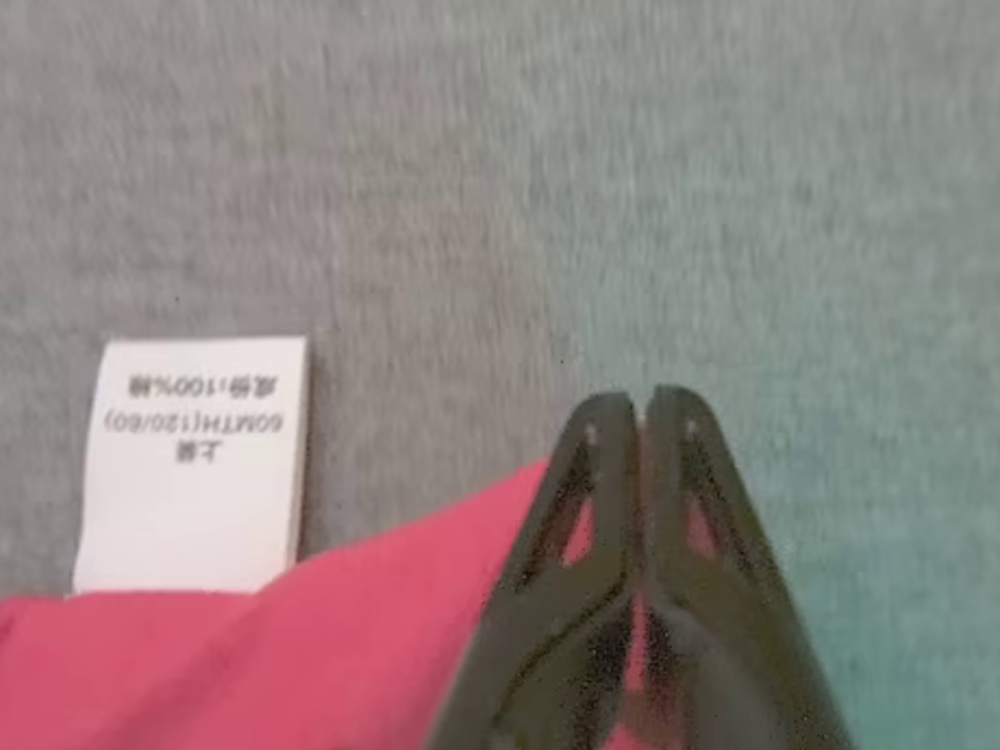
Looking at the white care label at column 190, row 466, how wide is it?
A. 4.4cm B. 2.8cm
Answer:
B
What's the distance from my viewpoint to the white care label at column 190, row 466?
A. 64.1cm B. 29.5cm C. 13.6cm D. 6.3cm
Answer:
C
